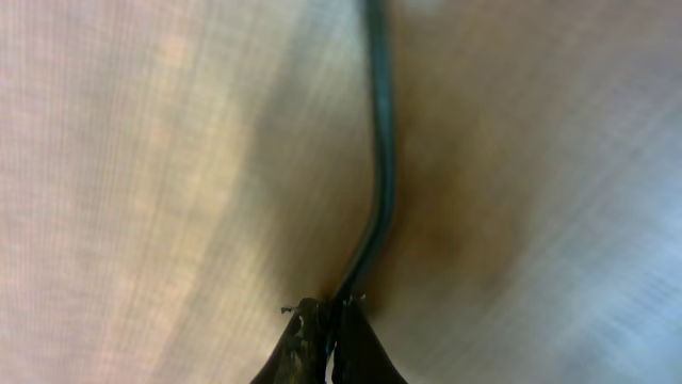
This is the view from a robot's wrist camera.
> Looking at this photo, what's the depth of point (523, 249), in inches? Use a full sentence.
Looking through the camera, point (523, 249) is about 2.9 inches away.
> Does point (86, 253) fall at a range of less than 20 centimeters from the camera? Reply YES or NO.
YES
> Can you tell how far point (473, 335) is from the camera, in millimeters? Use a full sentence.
The depth of point (473, 335) is 86 millimeters.
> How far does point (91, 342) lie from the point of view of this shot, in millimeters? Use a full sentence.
From the viewpoint of this photo, point (91, 342) is 151 millimeters away.
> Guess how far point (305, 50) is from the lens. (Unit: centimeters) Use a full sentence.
The camera is separated from point (305, 50) by 7.5 centimeters.
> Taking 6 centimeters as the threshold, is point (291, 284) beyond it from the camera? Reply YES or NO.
YES
